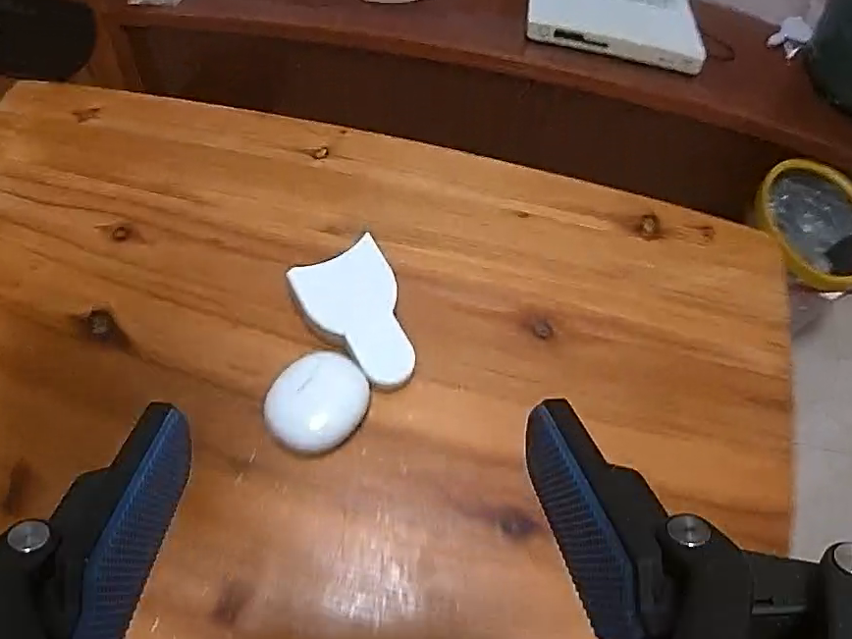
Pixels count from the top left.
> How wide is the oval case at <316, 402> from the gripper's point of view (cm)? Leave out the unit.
5.5
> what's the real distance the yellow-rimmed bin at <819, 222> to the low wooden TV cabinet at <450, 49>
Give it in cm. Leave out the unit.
72.3
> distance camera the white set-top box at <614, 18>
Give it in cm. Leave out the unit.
94.4
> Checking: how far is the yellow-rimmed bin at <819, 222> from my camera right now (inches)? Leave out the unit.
33.2
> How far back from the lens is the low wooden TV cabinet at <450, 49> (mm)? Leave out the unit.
962
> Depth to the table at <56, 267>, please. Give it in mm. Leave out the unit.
363
